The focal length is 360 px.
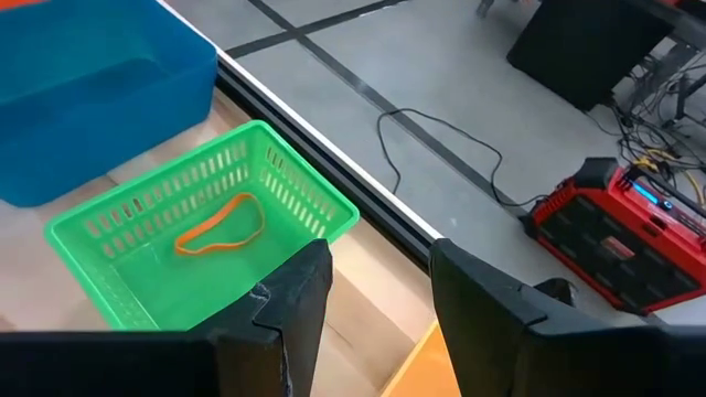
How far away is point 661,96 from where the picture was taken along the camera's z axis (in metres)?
2.220

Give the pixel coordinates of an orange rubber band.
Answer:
[221, 229]

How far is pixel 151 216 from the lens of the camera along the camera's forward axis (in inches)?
9.73

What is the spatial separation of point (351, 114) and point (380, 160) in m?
0.283

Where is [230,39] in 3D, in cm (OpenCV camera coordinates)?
(-59.2, -76.0, 174.7)

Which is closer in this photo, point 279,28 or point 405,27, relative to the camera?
point 279,28

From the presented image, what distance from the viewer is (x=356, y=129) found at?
1.588 metres

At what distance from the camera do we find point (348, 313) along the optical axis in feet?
0.870

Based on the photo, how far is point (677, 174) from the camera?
1954 mm

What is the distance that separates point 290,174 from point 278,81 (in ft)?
4.898

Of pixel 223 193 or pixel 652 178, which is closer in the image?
pixel 223 193

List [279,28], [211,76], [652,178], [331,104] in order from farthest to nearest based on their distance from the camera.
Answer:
[279,28] → [331,104] → [652,178] → [211,76]

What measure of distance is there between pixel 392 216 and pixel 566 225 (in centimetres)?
126.0

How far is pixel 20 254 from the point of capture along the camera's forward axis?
9.26 inches

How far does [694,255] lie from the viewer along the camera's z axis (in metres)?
1.068

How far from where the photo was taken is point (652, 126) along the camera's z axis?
2.201 meters

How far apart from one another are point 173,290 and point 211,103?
0.188 m

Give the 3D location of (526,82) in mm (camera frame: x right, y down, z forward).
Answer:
(1071, -687, 2178)
